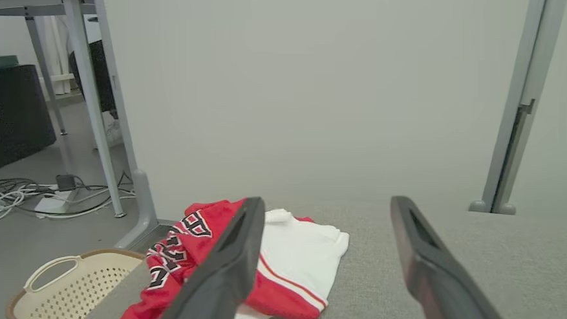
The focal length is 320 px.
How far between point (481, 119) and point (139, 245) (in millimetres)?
1039

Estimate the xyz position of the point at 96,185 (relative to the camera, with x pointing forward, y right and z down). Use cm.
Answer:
(161.3, -86.4, 12.5)

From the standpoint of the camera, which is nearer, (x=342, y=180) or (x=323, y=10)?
(x=323, y=10)

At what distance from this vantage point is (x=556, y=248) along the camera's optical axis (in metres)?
0.345

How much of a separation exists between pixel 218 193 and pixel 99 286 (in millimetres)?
371

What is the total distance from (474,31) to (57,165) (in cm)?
204.2

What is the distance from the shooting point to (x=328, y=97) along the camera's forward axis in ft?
2.600

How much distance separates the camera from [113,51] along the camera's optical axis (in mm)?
915

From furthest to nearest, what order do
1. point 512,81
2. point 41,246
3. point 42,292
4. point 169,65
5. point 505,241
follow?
1. point 41,246
2. point 169,65
3. point 42,292
4. point 512,81
5. point 505,241

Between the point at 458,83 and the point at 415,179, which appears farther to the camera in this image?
the point at 415,179

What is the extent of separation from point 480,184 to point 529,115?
0.200 metres

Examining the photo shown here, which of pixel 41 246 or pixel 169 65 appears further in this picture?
pixel 41 246

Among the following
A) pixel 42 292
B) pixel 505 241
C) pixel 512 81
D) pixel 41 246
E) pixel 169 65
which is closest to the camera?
pixel 505 241

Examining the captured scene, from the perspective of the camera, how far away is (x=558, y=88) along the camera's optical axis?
621mm

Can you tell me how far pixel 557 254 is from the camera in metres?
0.331

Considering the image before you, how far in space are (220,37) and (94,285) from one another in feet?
2.210

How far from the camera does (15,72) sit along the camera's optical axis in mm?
1831

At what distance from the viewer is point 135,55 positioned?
906 mm

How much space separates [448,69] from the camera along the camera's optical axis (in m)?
0.686

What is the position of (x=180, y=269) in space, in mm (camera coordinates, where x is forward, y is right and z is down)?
(311, -97, 105)

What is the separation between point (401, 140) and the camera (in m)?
0.772

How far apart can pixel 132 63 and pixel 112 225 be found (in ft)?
2.097

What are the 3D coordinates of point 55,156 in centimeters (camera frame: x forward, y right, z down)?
(202.4, -130.1, -1.3)
